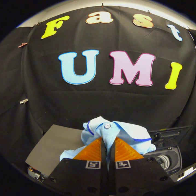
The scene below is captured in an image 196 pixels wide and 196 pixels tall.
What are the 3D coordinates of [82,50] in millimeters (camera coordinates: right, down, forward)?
(-128, -417, 590)

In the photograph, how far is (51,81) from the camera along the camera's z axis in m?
0.736

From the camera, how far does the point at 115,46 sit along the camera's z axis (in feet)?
1.809

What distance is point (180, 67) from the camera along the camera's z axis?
50.4 cm

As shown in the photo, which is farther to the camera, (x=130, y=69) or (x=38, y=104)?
(x=38, y=104)

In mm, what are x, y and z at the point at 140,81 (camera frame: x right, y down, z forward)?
(337, -153, 643)

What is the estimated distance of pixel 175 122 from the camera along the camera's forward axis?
2.501ft

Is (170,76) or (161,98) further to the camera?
(161,98)

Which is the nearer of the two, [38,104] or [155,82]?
[155,82]

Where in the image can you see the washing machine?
[169,160]

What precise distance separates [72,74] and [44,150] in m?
0.630

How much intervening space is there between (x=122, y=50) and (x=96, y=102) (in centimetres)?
53.3

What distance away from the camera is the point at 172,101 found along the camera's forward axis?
664 mm

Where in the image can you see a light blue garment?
(129, 133)

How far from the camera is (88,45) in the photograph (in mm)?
566

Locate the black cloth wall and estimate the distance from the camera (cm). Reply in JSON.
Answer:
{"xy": [110, 106], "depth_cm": 77.4}

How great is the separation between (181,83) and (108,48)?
76.2 centimetres

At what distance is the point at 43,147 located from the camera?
23.6cm

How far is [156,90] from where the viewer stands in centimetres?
65.0

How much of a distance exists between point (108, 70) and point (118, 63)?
9.7 centimetres

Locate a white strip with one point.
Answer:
[194,167]

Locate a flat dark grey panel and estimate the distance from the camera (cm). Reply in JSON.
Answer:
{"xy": [55, 144], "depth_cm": 26.6}
